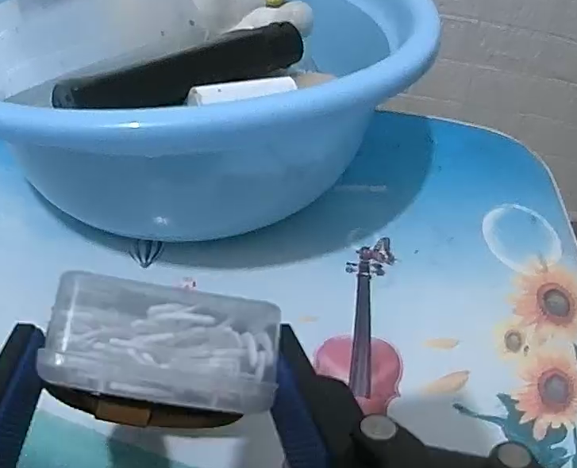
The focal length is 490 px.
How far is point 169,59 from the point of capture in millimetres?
176

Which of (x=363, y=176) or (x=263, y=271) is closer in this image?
(x=263, y=271)

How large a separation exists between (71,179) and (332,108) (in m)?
0.10

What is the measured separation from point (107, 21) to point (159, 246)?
114 mm

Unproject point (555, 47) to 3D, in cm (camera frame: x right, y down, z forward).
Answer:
(46.5, -28.6, 67.9)

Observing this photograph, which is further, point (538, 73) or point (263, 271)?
point (538, 73)

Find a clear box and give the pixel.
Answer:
(159, 342)

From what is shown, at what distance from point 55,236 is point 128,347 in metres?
0.15

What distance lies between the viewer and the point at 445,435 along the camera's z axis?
0.17 meters

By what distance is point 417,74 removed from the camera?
164 millimetres

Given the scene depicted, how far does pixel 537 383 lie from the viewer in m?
0.18

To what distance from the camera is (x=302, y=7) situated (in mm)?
242

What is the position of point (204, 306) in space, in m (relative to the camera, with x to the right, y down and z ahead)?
(-0.018, 0.016, 0.106)

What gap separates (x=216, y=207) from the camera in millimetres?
189

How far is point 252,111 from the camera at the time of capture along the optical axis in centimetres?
13.3

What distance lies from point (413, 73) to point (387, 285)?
0.309 ft

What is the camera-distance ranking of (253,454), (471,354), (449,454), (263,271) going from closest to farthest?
(449,454), (253,454), (471,354), (263,271)

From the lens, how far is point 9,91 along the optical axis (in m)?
0.19
